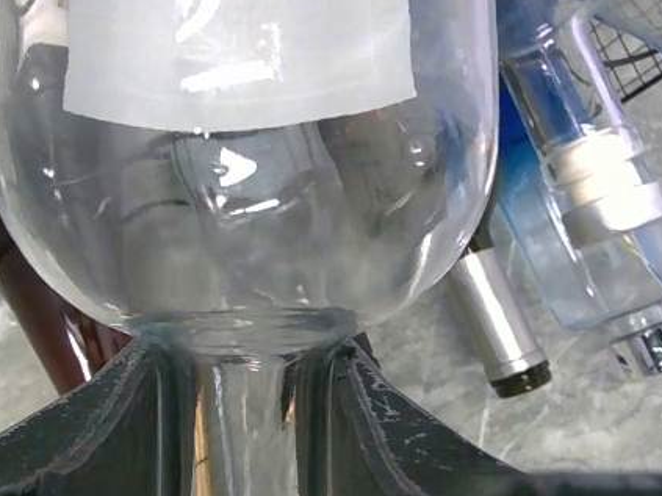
Q: Compare point [64, 376] with point [567, 274]: which one is closer to the camera?
A: Point [64, 376]
Q: Depth of point [80, 263] from the viewer (centimeters)?
A: 11.4cm
Q: Tell me whether point [460, 33] is closer to the camera than point [30, 448]. (Y/N)
A: N
Q: At what distance from the camera does point [326, 357] appear (centimeters)?
A: 12.9cm
Q: How far is point [346, 327] from where the picture was taken (centimeters)?
A: 12.7cm
